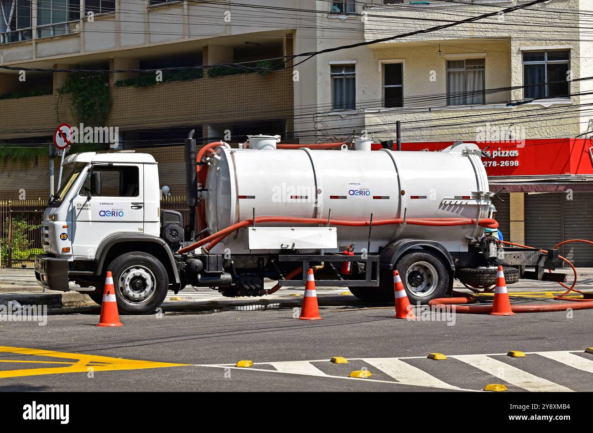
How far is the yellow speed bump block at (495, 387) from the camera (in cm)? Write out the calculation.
Endpoints: (484, 387), (507, 388)
Physical span ≈ 21.6 cm
Span in pixels = √((507 − 484)² + (388 − 387)²) = 23 px
Focal length ≈ 800 px
Depth = focal length × physical span / span in pixels = 800 × 21.6 / 23 = 751.3 cm
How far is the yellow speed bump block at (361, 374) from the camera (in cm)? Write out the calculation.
Endpoints: (349, 374), (372, 374)
Physical span ≈ 22.6 cm
Span in pixels = 372 − 349 = 23 px
Depth = focal length × physical span / span in pixels = 800 × 22.6 / 23 = 786.1 cm
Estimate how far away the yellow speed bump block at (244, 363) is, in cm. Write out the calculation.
Endpoints: (235, 364), (253, 364)
Physical span ≈ 18.9 cm
Span in pixels = 253 − 235 = 18 px
Depth = focal length × physical span / span in pixels = 800 × 18.9 / 18 = 840.0 cm
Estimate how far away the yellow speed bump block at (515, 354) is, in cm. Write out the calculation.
Endpoints: (507, 354), (525, 354)
Physical span ≈ 21.3 cm
Span in pixels = 525 − 507 = 18 px
Depth = focal length × physical span / span in pixels = 800 × 21.3 / 18 = 946.7 cm
